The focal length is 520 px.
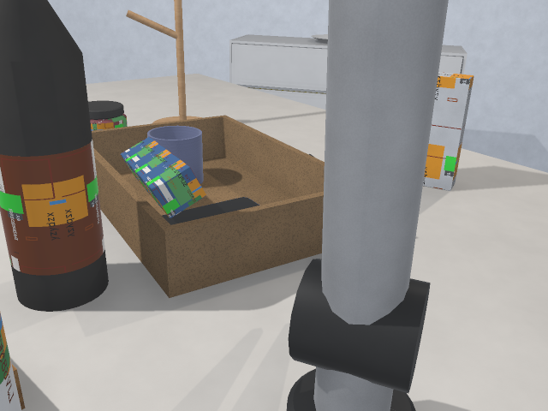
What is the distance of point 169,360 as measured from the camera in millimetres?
441

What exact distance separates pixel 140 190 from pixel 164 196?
232mm

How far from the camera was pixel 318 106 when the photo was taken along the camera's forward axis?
201.0 cm

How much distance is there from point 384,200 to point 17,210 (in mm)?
345

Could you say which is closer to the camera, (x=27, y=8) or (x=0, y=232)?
(x=27, y=8)

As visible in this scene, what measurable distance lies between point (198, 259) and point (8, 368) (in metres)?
0.252

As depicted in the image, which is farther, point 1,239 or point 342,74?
point 1,239

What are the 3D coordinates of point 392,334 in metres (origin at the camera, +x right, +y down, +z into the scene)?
(0.066, 0.071, 0.289)

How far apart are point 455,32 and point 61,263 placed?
2.630 metres

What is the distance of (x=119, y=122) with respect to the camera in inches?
33.65

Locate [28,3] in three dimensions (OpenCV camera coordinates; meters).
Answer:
(-0.195, -0.160, 0.415)

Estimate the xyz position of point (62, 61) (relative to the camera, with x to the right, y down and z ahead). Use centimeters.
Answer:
(-17.2, -11.8, 42.7)

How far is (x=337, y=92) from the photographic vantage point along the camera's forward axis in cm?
23.8

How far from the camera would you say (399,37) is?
8.39 inches

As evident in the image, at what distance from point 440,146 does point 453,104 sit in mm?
67

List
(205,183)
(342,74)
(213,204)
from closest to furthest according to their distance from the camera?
(342,74)
(213,204)
(205,183)

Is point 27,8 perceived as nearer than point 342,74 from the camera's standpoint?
No

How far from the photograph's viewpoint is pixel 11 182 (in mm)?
448

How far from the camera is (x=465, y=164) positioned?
0.938 m

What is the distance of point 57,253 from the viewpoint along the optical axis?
477mm

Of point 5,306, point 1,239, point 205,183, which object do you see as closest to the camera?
point 5,306

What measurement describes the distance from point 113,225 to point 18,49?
0.301m

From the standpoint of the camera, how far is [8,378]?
0.286 metres
